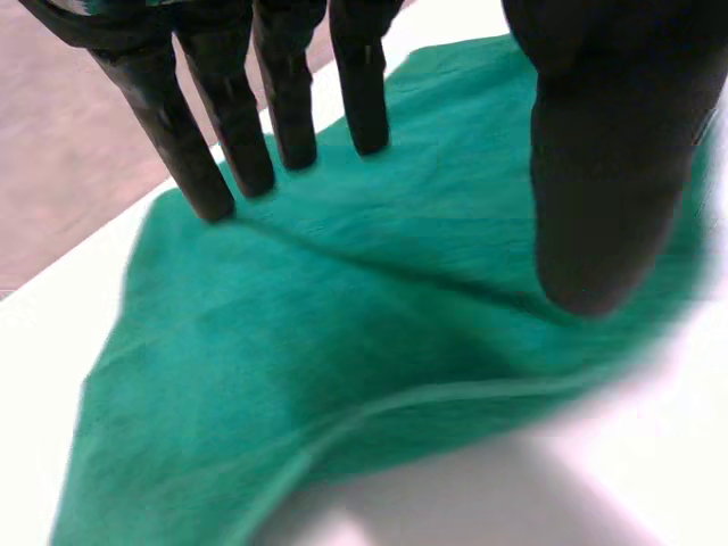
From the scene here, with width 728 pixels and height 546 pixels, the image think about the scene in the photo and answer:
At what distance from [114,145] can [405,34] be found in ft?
1.588

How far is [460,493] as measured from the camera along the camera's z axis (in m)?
0.252

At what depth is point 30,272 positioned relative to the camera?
26.16 inches

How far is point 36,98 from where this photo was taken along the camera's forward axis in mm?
601

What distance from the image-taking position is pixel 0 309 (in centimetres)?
61.1

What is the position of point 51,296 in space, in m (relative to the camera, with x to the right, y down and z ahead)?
(-0.399, 0.025, 0.564)

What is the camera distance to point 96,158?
659 mm

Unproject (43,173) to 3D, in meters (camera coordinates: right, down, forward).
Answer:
(-0.460, -0.148, 0.633)

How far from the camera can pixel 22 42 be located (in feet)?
1.887

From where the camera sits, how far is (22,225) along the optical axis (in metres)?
0.641

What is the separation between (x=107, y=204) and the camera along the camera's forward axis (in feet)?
2.252

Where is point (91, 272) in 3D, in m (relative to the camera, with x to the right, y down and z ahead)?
(-0.348, -0.006, 0.564)

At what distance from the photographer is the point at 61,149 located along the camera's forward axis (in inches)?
24.99

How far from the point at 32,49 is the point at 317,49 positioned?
413mm
